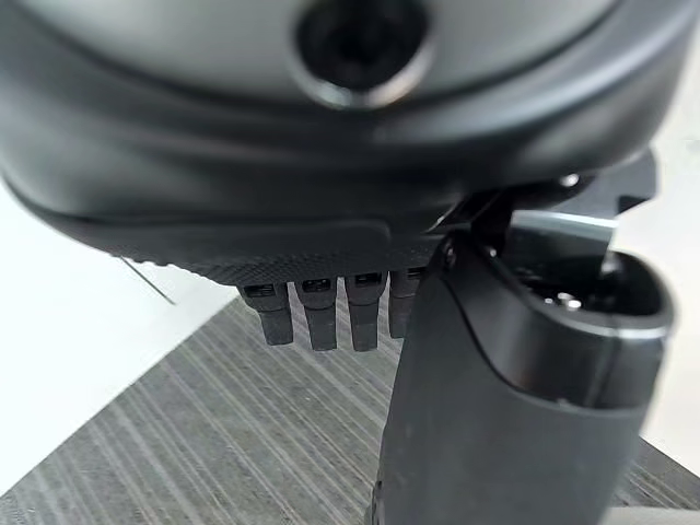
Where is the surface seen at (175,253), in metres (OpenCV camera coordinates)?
(-0.039, -0.005, 0.067)

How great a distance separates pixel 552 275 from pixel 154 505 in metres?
0.724

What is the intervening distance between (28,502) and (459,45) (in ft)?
3.004

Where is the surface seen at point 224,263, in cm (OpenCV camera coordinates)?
(-3.2, -0.3, 7.6)

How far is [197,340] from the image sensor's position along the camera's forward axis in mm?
642

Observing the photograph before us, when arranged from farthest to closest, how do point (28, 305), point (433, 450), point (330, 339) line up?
point (28, 305), point (330, 339), point (433, 450)

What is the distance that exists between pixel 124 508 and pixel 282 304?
66.6 centimetres

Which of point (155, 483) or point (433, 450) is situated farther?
point (155, 483)

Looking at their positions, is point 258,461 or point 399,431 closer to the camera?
point 399,431

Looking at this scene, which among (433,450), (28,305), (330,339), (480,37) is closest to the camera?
(480,37)

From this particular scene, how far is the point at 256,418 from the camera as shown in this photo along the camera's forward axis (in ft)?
1.888

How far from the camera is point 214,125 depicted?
0.048 meters

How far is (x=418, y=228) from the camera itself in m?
0.071

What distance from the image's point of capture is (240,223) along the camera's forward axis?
0.203ft

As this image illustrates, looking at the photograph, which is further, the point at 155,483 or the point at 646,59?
the point at 155,483

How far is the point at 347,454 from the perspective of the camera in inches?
21.33

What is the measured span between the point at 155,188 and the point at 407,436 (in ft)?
0.228

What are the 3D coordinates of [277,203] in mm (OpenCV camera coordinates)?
(-16, -13, 58)

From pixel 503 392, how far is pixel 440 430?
1.9 centimetres

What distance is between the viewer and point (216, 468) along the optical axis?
1.816ft

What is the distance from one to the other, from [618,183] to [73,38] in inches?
3.41

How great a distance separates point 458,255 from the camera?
6.3 centimetres

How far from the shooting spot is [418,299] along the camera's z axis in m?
0.074
